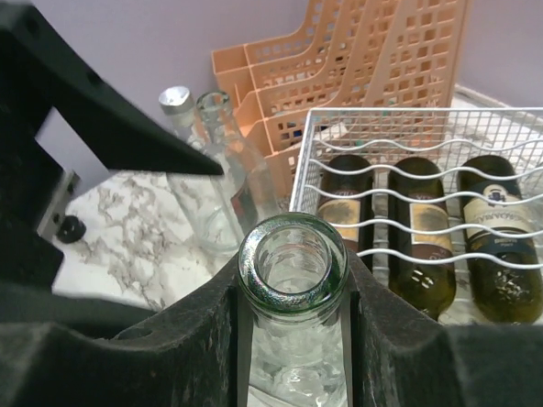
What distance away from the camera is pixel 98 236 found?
0.626 metres

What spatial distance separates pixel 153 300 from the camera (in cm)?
53.4

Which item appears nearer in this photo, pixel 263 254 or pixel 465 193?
pixel 263 254

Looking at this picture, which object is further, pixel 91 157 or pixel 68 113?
pixel 91 157

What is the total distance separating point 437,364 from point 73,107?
21.6cm

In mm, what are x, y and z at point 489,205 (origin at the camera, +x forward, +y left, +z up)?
(434, -251, -3)

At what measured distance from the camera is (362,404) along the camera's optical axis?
83mm

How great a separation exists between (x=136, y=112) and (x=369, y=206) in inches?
13.04

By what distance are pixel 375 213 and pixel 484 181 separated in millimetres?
140

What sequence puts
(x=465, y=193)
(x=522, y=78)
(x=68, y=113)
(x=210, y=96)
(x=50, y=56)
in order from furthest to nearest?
(x=522, y=78)
(x=465, y=193)
(x=210, y=96)
(x=68, y=113)
(x=50, y=56)

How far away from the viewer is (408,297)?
1.328ft

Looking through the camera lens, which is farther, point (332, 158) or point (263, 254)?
point (332, 158)

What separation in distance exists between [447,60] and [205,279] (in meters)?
0.421

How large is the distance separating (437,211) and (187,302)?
0.414 metres

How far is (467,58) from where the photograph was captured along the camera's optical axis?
0.678 metres

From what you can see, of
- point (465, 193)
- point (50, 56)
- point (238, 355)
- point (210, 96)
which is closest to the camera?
point (238, 355)

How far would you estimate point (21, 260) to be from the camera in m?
0.203

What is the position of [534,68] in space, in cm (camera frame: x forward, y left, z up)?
(59.3, -42.0, 21.7)

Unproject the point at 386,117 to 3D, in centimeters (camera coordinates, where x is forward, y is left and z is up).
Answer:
(47.7, -14.2, 10.5)

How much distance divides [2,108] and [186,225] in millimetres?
428

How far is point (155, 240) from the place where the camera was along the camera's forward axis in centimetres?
60.1

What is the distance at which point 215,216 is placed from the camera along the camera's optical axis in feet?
1.666

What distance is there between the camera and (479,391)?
0.103 ft
